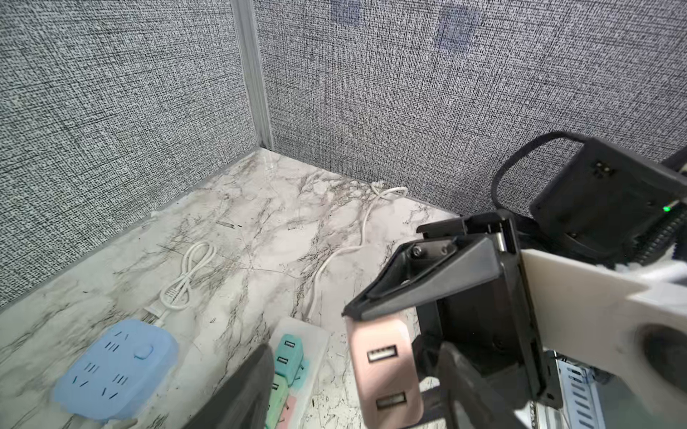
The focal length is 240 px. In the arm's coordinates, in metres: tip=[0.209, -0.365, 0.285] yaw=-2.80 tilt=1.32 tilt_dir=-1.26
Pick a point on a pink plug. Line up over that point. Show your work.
Pink plug: at (383, 371)
Going straight down, the gripper lands at: (351, 354)
Offset right in the image: about 0.014 m
Offset up in the image: about -0.004 m
Image right, in the arm's axes = (cos(yaw), sin(yaw)) = (cos(-2.80), sin(-2.80)) = (-0.942, -0.335)
Image up, in the arm's axes = (-sin(yaw), cos(yaw)) = (0.335, -0.942)
Move = offset right * image right + offset up * image up = 0.014 * (-0.942, -0.335) + (-0.004) * (0.335, -0.942) = (-0.015, -0.001) m
Target = tip + move = (0.209, -0.365) + (-0.015, -0.001) = (0.194, -0.366) m
Length of the move = sqrt((-0.015)^2 + (-0.001)^2) = 0.015 m
Lined up already (within 0.02 m)? 0.015 < 0.02, so yes
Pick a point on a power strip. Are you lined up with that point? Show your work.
Power strip: at (316, 336)
Going straight down, the gripper lands at: (351, 354)
Offset right in the image: about -0.028 m
Offset up in the image: about 0.113 m
Image right, in the arm's axes = (cos(yaw), sin(yaw)) = (cos(-2.80), sin(-2.80)) = (-0.942, -0.335)
Image up, in the arm's axes = (-sin(yaw), cos(yaw)) = (0.335, -0.942)
Move = offset right * image right + offset up * image up = -0.028 * (-0.942, -0.335) + 0.113 * (0.335, -0.942) = (0.064, -0.097) m
Target = tip + move = (0.209, -0.365) + (0.064, -0.097) = (0.273, -0.462) m
Length of the move = sqrt(0.064^2 + (-0.097)^2) = 0.116 m
Lined up (within 0.02 m)? 0.116 >= 0.02, so no
